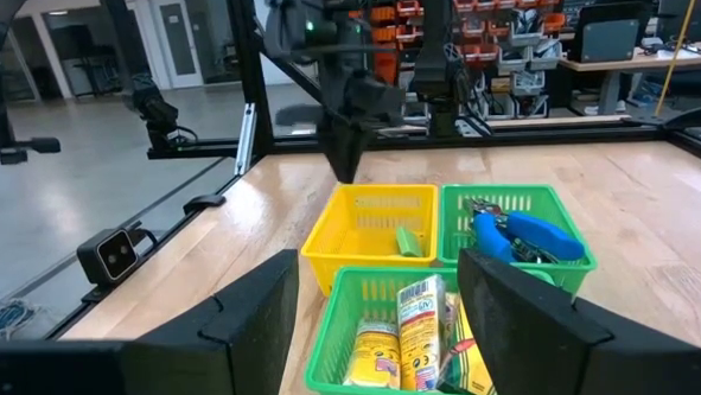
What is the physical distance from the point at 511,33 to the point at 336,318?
7.508ft

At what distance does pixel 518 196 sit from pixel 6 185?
4483 mm

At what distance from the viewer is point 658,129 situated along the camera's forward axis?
66.0 cm

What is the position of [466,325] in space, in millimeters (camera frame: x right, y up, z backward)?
(71, -79, -237)

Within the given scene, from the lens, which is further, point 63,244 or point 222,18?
point 222,18

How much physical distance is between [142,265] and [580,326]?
485 mm

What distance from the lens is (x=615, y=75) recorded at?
6.947ft

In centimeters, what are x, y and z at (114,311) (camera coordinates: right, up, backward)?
(-23.5, -11.3, -37.2)

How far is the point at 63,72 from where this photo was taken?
4409 millimetres

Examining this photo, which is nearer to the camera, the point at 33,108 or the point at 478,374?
the point at 478,374

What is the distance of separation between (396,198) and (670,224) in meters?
0.30

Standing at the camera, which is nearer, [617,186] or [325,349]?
[325,349]

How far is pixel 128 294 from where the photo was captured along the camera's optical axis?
0.40 metres

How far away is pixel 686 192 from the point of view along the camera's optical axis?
490 mm

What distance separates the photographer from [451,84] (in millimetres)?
675

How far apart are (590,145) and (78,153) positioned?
4.85 meters

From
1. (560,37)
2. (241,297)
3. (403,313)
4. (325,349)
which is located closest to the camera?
(241,297)

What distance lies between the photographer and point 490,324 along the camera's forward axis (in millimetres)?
88

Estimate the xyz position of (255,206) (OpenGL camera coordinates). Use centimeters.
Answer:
(-14.2, -1.4, -57.2)

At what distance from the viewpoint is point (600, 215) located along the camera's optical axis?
0.46 metres

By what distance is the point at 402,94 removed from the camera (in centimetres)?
47.3

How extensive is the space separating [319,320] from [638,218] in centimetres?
38.1

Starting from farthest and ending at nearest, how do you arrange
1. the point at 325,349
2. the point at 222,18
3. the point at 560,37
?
the point at 222,18, the point at 560,37, the point at 325,349
